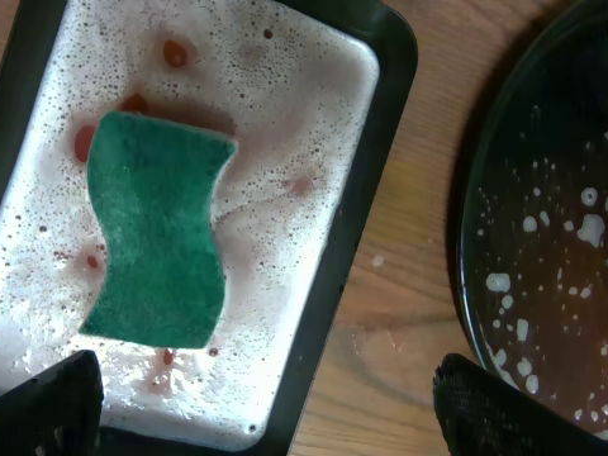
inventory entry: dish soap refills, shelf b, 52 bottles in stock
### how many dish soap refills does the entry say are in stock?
the entry says there are 52 bottles in stock.

### If I'm looking through this camera, how far away is the spot seen at 303,151 (m)? Return JSON.
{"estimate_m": 0.248}

### From point 67,435, how far is the sponge seen at 158,234 (m)? Return JSON.
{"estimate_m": 0.139}

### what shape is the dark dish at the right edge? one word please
round

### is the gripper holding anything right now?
no, its fingers are wide apart with nothing gripped between them.

### Depth reading at the sponge seen at 158,234 (m)? Return JSON.
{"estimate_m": 0.208}

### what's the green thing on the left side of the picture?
it's a wavy-sided sponge sitting in the suds.

